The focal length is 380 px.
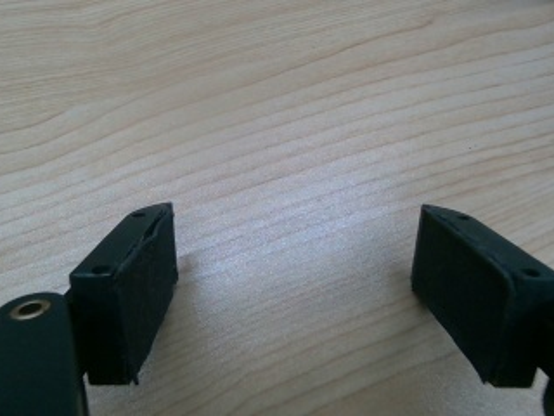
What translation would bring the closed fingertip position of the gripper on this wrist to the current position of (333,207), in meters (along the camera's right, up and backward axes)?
(0.013, 0.008, -0.006)

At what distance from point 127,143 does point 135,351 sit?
0.082 meters

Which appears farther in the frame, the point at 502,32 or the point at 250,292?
the point at 502,32

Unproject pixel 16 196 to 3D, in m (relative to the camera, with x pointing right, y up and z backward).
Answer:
(-0.084, 0.004, -0.116)

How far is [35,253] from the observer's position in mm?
107

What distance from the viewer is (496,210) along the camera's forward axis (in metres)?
0.121

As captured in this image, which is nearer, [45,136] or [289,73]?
[45,136]

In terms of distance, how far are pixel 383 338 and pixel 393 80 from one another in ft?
0.324

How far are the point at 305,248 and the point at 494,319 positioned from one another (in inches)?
2.13

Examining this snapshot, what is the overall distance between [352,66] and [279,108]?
37 millimetres

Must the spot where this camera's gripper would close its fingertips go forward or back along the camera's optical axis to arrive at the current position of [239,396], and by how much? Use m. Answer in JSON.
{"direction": "back", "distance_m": 0.022}

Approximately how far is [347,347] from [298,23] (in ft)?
0.441

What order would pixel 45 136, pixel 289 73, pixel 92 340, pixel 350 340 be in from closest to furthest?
pixel 92 340 → pixel 350 340 → pixel 45 136 → pixel 289 73

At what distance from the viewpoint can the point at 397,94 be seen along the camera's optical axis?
145mm

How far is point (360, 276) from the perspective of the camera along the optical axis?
10.9 centimetres

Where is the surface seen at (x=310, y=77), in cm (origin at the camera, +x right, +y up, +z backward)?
(1.3, 5.1, -14.8)

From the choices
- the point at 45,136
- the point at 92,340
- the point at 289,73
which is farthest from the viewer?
the point at 289,73

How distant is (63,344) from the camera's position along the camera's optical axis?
5.2cm

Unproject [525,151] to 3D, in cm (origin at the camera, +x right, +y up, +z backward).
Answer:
(8.6, 2.0, -13.3)

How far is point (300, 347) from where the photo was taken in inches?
3.88

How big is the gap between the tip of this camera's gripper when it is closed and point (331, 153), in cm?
3.4

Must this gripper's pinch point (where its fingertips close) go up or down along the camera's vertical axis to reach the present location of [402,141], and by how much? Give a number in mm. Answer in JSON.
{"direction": "up", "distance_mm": 31}

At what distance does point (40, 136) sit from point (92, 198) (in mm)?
35

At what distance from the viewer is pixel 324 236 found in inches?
4.50

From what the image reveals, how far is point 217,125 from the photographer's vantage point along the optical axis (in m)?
0.134

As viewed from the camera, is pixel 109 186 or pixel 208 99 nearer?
pixel 109 186

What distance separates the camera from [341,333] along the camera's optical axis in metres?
0.101
